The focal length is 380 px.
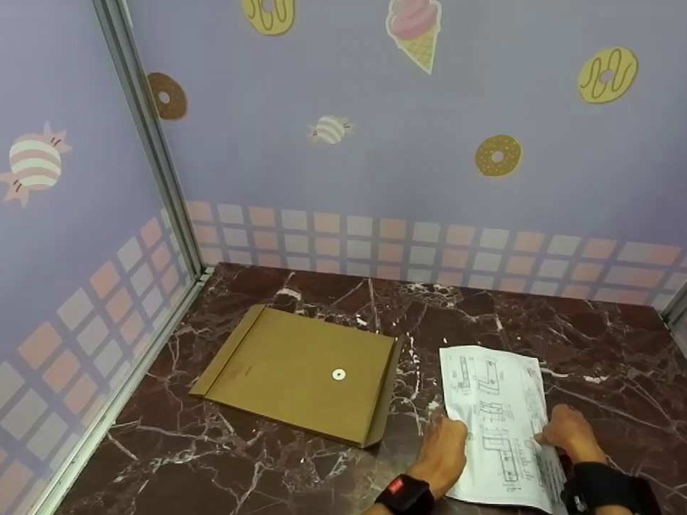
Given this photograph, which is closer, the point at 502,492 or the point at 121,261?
the point at 502,492

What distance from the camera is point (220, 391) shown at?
714 mm

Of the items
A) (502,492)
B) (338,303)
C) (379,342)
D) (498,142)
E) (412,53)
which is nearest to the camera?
(502,492)

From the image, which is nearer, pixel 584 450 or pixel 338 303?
pixel 584 450

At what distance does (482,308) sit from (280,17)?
2.366ft

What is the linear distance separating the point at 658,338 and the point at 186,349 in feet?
3.39

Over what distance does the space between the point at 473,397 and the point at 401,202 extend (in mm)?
428

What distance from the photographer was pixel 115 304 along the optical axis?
2.515ft

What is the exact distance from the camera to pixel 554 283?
0.89 m

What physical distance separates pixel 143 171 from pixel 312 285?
43.7cm

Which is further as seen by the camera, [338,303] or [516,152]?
[338,303]

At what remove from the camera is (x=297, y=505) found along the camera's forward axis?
1.854ft

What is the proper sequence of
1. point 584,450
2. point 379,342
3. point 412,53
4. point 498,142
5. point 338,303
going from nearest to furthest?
1. point 584,450
2. point 412,53
3. point 498,142
4. point 379,342
5. point 338,303

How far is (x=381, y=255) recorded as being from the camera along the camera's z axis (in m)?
0.92

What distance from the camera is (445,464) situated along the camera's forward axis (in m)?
0.51

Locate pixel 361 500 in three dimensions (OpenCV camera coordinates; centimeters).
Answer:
(2.7, 37.4, 57.0)

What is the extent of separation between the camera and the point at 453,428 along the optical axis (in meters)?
0.56

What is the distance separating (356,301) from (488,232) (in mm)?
345

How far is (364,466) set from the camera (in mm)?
607

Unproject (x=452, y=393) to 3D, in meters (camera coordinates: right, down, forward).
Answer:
(0.208, 0.258, 0.695)

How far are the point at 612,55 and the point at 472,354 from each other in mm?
584

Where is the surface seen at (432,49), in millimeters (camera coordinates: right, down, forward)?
(153, -357, 643)

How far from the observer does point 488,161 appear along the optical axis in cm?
73.6
